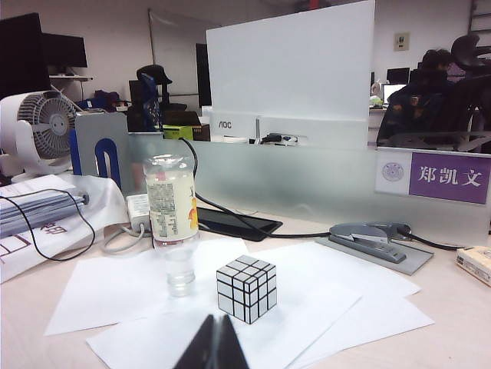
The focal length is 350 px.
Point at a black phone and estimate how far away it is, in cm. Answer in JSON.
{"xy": [213, 221], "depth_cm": 75.8}
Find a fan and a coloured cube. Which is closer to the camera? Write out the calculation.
Fan: at (36, 119), depth ≈ 96.8 cm
Coloured cube: at (246, 280), depth ≈ 43.2 cm
Compare the depths: 43.2 < 96.8
Answer: coloured cube
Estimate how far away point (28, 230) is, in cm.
69.6
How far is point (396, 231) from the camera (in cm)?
57.7
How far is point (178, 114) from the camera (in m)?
1.22
